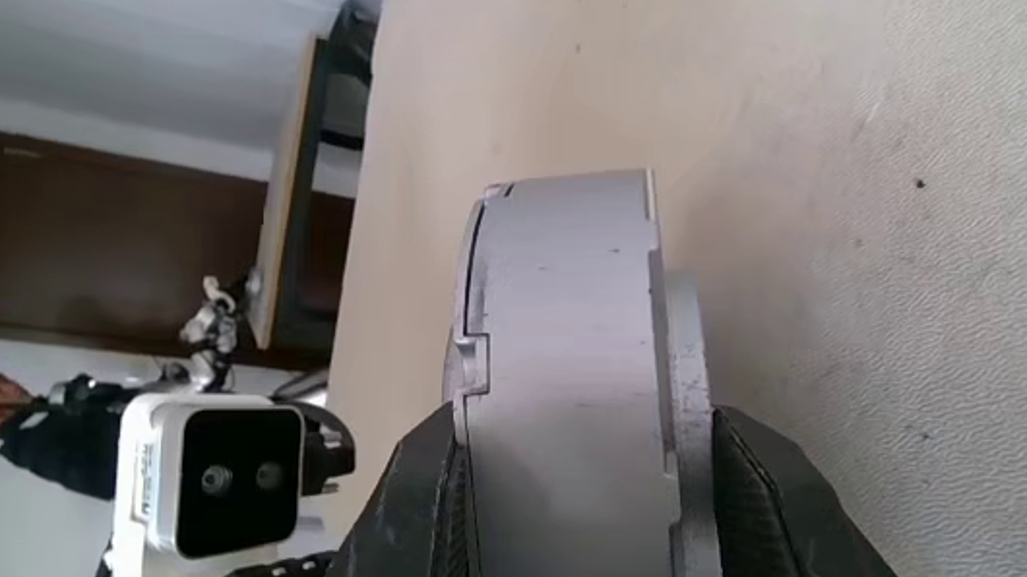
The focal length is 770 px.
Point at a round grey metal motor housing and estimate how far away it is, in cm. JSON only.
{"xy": [578, 394], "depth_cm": 8.9}
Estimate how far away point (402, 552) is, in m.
0.071
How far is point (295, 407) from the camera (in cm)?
20.5
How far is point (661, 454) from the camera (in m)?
0.085
